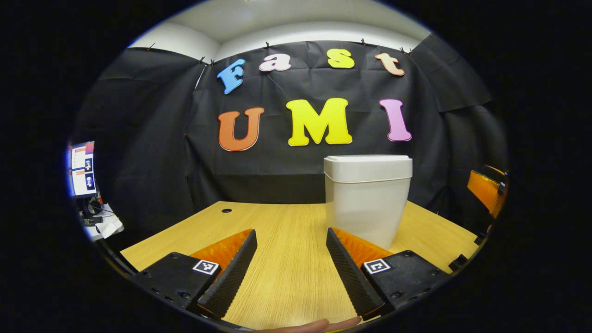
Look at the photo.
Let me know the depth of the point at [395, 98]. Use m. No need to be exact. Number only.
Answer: 0.63
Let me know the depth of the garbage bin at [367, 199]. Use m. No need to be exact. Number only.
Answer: 0.26
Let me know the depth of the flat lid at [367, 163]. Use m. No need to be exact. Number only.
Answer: 0.25
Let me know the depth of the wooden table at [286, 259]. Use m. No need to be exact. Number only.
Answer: 0.30
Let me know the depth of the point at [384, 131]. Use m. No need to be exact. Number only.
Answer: 0.67
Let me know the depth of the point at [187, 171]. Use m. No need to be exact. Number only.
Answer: 0.73
